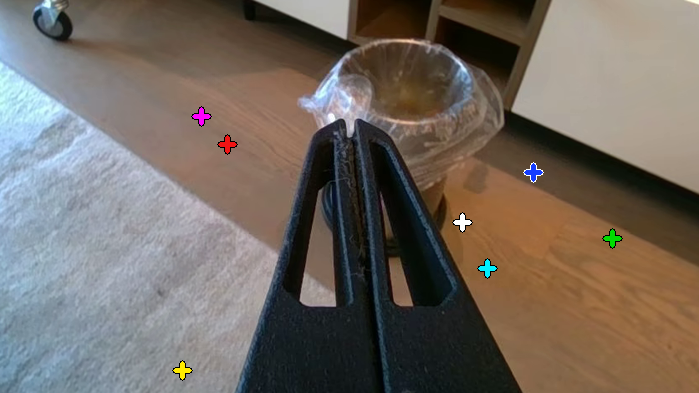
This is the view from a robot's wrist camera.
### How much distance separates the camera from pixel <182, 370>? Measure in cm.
82.0 cm

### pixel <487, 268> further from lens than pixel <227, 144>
no

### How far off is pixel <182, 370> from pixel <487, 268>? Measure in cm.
53.4 cm

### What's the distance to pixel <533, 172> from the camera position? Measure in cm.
113.5 cm

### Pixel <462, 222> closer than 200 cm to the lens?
yes

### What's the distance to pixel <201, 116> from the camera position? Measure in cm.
119.6 cm

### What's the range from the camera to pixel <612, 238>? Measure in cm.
104.1 cm

